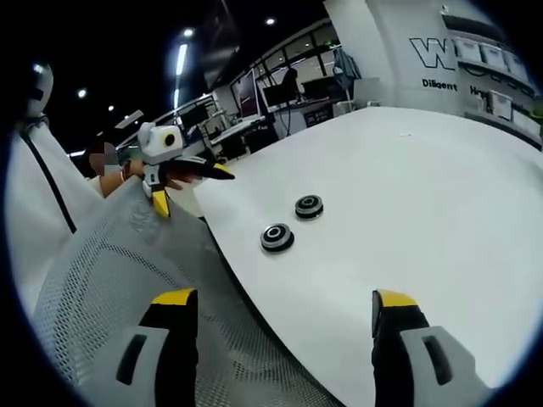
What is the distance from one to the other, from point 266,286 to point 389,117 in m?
0.864

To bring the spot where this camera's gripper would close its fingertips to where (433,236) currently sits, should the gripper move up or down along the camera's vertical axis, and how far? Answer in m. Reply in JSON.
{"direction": "up", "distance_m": 0.027}

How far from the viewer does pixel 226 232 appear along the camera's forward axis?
0.309 meters

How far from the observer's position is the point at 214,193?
1.575 ft

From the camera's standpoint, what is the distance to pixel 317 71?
2850mm

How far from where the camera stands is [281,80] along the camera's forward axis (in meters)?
3.659

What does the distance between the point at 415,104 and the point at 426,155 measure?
3.216 feet

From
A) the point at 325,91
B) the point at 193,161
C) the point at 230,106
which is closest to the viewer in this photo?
the point at 193,161

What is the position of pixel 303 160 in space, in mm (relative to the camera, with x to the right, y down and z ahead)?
(62, -128, 466)

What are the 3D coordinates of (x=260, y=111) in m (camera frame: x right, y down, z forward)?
(-0.090, -0.439, 0.726)

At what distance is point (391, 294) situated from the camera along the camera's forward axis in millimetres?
79

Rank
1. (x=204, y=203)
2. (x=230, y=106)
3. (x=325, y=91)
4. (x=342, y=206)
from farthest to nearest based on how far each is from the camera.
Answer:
(x=230, y=106), (x=325, y=91), (x=204, y=203), (x=342, y=206)

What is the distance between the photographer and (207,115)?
3234mm

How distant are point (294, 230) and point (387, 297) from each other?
186 millimetres

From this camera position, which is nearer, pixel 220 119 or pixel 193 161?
pixel 193 161

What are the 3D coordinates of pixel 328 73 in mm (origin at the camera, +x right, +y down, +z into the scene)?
(953, -2651, 2703)

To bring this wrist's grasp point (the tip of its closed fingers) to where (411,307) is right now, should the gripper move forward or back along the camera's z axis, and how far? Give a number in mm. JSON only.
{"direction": "back", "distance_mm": 62}

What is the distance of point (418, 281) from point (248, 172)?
494 mm

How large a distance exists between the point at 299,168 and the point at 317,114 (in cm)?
207.0

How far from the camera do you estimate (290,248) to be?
234mm

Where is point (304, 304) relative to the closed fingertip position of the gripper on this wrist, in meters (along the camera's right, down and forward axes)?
(0.020, 0.036, 0.038)

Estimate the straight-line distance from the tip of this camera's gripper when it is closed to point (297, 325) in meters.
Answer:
0.056

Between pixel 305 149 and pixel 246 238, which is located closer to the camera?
pixel 246 238

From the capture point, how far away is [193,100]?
154.37 inches

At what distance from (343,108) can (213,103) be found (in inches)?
148.81

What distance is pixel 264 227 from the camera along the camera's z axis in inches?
11.33
